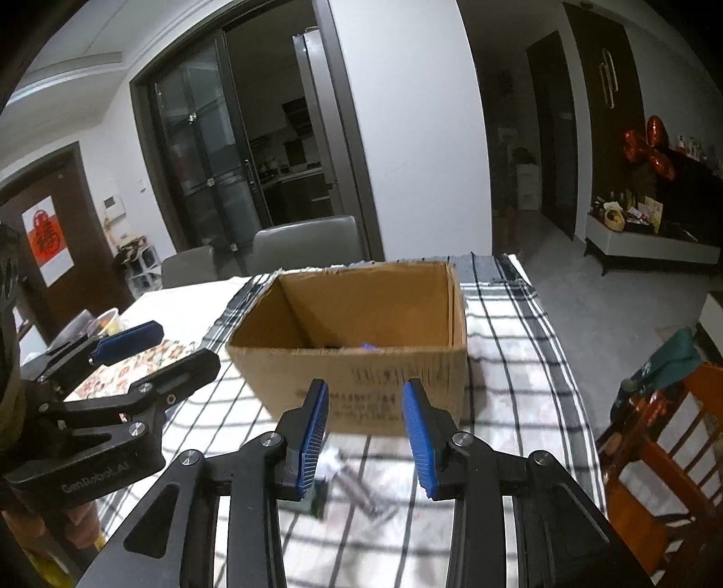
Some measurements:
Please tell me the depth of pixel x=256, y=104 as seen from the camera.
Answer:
About 2.76 m.
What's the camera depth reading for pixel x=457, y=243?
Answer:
That's 1.39 m.
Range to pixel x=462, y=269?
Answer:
0.59 m, roughly.
